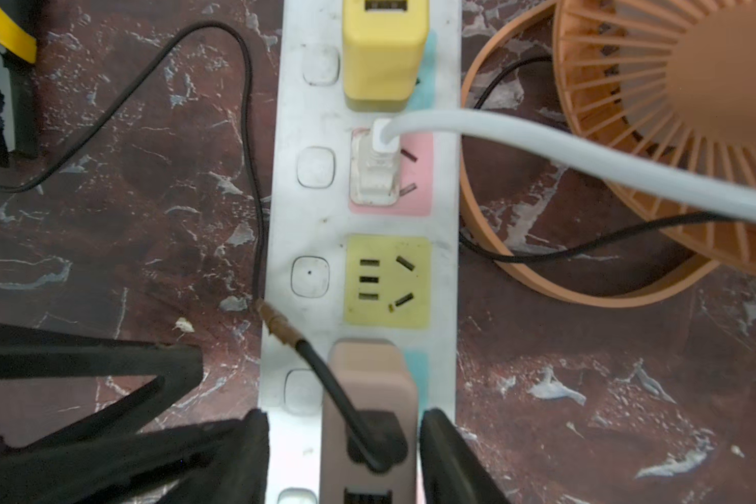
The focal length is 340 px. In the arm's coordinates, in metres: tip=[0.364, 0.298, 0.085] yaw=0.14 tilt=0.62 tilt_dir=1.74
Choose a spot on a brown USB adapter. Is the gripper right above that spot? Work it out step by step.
Brown USB adapter: at (367, 390)
Spot straight below the gripper: (345, 427)
Offset right in the picture ≈ 0.006 m
Offset up in the picture ≈ 0.011 m
Picture right, in the arm's axes = (cos(yaw), sin(yaw)) = (cos(0.14), sin(0.14)) = (0.990, 0.140)
Picture up, in the arm's axes = (-sin(yaw), cos(yaw)) = (-0.140, 0.990)
Move = offset right × picture right + offset up × picture up = 0.006 × (0.990, 0.140) + 0.011 × (-0.140, 0.990) = (0.004, 0.012) m
New position = tip + move = (0.364, 0.298) + (0.004, 0.012) = (0.368, 0.310) m
Distance to move = √(0.004² + 0.012²) = 0.013 m
Lined up (within 0.02 m)? 0.013 < 0.02, so yes
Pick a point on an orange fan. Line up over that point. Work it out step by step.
Orange fan: at (708, 88)
Spot straight below the gripper: (345, 427)
Offset right in the picture ≈ 0.118 m
Offset up in the picture ≈ 0.099 m
Picture right, in the arm's axes = (cos(yaw), sin(yaw)) = (cos(0.14), sin(0.14)) = (0.990, 0.140)
Picture up, in the arm's axes = (-sin(yaw), cos(yaw)) = (-0.140, 0.990)
Move = offset right × picture right + offset up × picture up = 0.118 × (0.990, 0.140) + 0.099 × (-0.140, 0.990) = (0.103, 0.115) m
New position = tip + move = (0.364, 0.298) + (0.103, 0.115) = (0.467, 0.413) m
Distance to move = √(0.103² + 0.115²) = 0.154 m
Lined up before the move (within 0.02 m)? 0.154 ≥ 0.02, so no
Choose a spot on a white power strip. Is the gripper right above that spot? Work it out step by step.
White power strip: at (284, 226)
Spot straight below the gripper: (345, 427)
Offset right in the picture ≈ -0.027 m
Offset up in the picture ≈ 0.059 m
Picture right, in the arm's axes = (cos(yaw), sin(yaw)) = (cos(0.14), sin(0.14)) = (0.990, 0.140)
Picture up, in the arm's axes = (-sin(yaw), cos(yaw)) = (-0.140, 0.990)
Move = offset right × picture right + offset up × picture up = -0.027 × (0.990, 0.140) + 0.059 × (-0.140, 0.990) = (-0.035, 0.055) m
New position = tip + move = (0.364, 0.298) + (-0.035, 0.055) = (0.329, 0.353) m
Distance to move = √((-0.035)² + 0.055²) = 0.065 m
Lined up (within 0.02 m)? 0.065 ≥ 0.02, so no
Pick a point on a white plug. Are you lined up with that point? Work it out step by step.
White plug: at (377, 168)
Spot straight below the gripper: (345, 427)
Offset right in the picture ≈ 0.010 m
Offset up in the picture ≈ 0.075 m
Picture right, in the arm's axes = (cos(yaw), sin(yaw)) = (cos(0.14), sin(0.14)) = (0.990, 0.140)
Picture up, in the arm's axes = (-sin(yaw), cos(yaw)) = (-0.140, 0.990)
Move = offset right × picture right + offset up × picture up = 0.010 × (0.990, 0.140) + 0.075 × (-0.140, 0.990) = (-0.001, 0.076) m
New position = tip + move = (0.364, 0.298) + (-0.001, 0.076) = (0.363, 0.374) m
Distance to move = √((-0.001)² + 0.076²) = 0.076 m
Lined up (within 0.02 m)? 0.076 ≥ 0.02, so no
